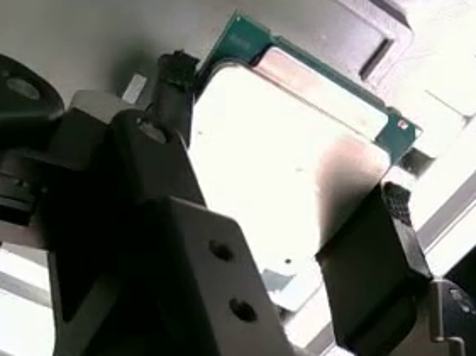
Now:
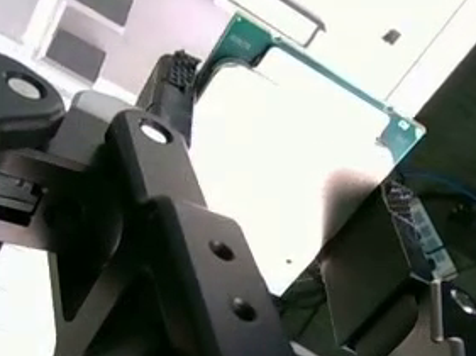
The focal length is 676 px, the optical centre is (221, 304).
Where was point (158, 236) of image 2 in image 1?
on the gripper
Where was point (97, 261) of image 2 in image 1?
on the gripper
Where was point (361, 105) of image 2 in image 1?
moved
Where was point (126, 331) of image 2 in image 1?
on the gripper
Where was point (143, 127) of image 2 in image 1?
moved
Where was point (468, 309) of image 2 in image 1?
on the gripper
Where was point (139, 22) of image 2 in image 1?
out of view
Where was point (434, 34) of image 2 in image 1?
out of view
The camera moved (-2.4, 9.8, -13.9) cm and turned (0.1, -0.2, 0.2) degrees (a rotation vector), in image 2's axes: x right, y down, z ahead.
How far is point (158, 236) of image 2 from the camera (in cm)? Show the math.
In image 1: it moves with the camera, so can't triangulate
Estimated depth ≈ 9.1 cm
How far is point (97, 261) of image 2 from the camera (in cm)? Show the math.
In image 1: it moves with the camera, so can't triangulate
Estimated depth ≈ 10.8 cm
